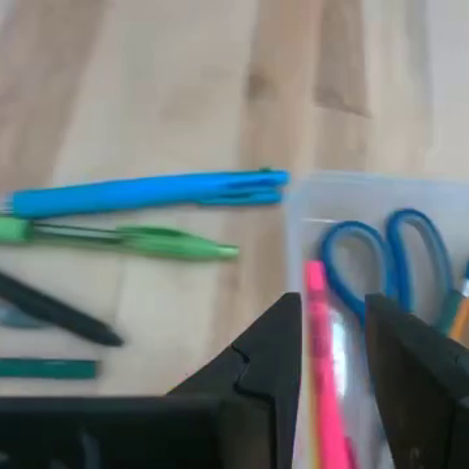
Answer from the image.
As the camera sees it, how much left or right, up or down, and forward or back does the blue-handled scissors at pixel 390,254 need to travel to get to the pink marker at pixel 325,341? Left 3.7 centimeters; down 4.2 centimeters; back 2.5 centimeters.
Toward the pink marker at pixel 325,341: must the green pen at pixel 72,232 shift left or right in the frame? Right.
